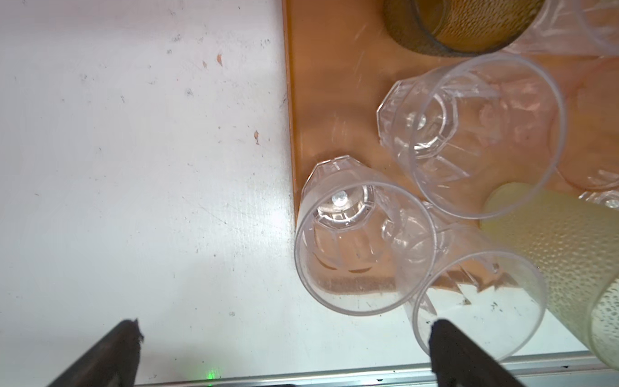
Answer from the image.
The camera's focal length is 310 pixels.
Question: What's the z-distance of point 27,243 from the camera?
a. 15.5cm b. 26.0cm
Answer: b

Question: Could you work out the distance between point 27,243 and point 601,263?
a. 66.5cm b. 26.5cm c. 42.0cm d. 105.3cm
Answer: c

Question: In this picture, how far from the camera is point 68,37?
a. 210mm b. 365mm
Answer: a

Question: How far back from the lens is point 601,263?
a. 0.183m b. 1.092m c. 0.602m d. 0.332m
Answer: a

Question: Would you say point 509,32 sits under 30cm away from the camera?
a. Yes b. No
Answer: a

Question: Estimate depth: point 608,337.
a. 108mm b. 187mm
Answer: b

